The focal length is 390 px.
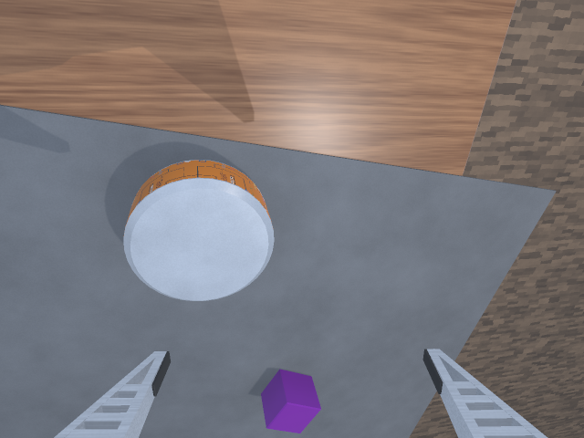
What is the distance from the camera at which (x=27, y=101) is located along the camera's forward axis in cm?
19.8

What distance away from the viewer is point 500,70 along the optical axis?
44.79 inches

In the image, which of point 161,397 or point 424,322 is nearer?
point 161,397

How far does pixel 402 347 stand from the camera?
14.25 inches

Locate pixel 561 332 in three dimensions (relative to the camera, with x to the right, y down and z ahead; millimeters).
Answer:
(1330, 560, 1903)

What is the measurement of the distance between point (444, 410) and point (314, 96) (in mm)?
2257

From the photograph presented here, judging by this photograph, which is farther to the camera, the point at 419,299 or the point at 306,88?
the point at 419,299

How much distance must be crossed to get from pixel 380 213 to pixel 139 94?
174 millimetres

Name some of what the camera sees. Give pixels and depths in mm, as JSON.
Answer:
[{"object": "can", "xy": [198, 231], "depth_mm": 215}, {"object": "cube", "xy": [289, 401], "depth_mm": 314}]

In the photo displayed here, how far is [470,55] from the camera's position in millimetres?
235

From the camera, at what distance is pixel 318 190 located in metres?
0.26

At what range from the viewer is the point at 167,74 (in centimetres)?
20.5

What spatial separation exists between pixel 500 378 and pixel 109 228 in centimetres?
227.5

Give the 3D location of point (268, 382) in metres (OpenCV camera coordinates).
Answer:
(-0.021, 0.147, 0.347)

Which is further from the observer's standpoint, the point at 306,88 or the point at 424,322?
the point at 424,322

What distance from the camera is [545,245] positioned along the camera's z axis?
1.56 meters

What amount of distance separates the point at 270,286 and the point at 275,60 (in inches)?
6.28

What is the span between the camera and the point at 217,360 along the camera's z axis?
31.9 cm
